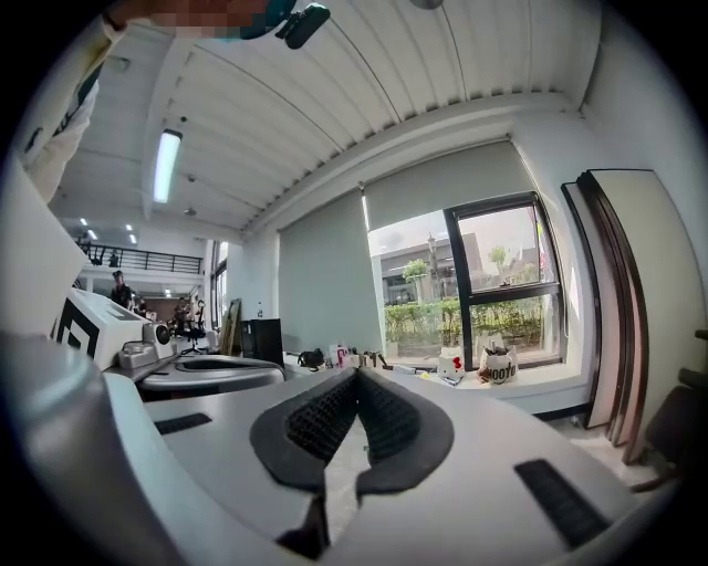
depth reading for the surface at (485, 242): 140 centimeters.
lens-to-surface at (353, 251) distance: 212 centimeters.
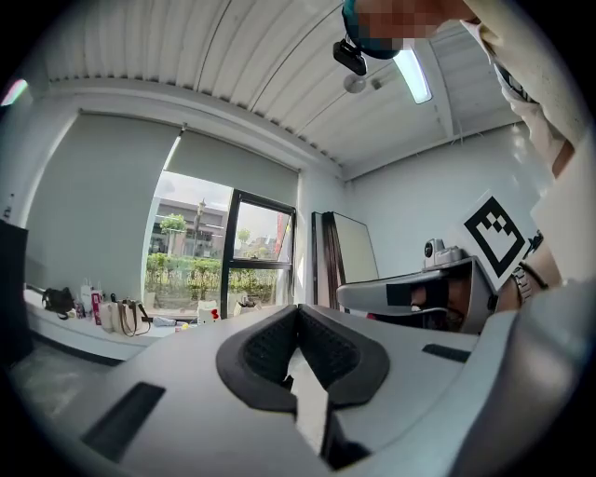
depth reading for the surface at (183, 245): 132 centimeters.
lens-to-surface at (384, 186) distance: 234 centimeters.
